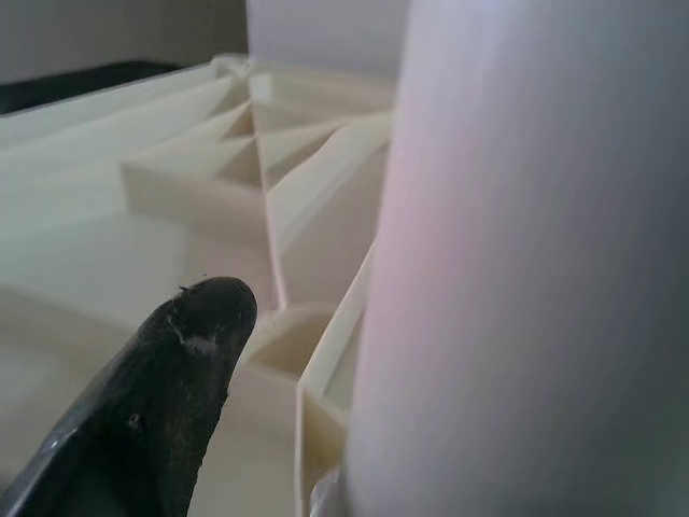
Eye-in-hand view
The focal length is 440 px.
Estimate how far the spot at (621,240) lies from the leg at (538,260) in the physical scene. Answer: About 0.009 m.
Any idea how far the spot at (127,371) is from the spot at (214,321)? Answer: About 0.019 m.
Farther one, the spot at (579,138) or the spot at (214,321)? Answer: The spot at (214,321).
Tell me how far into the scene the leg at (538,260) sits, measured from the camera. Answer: About 0.052 m.
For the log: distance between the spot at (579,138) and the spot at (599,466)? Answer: About 0.042 m.
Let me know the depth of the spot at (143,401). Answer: About 0.060 m.
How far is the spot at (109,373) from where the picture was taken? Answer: About 0.062 m.
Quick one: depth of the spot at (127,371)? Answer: About 0.062 m.
